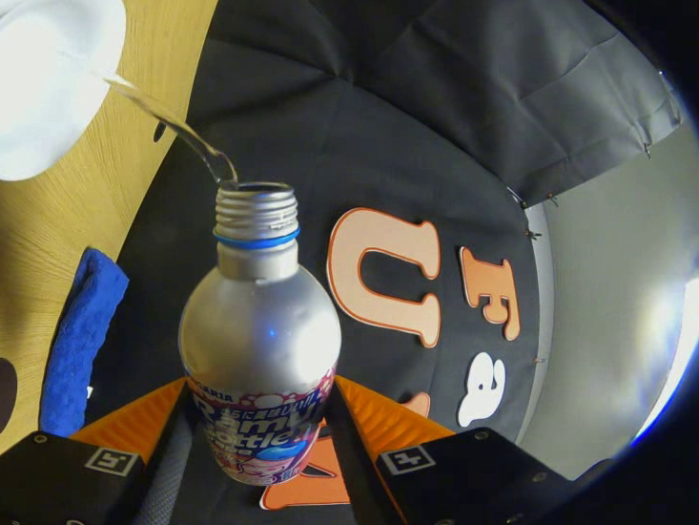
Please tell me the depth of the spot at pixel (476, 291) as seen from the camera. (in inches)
It's about 30.5 in away.
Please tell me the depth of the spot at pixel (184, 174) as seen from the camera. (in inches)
It's about 18.0 in away.
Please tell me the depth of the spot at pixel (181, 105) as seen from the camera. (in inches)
It's about 18.2 in away.
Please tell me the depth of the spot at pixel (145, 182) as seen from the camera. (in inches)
It's about 15.6 in away.
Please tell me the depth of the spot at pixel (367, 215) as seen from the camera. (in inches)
It's about 24.7 in away.
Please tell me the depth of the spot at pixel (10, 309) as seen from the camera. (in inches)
It's about 3.8 in away.
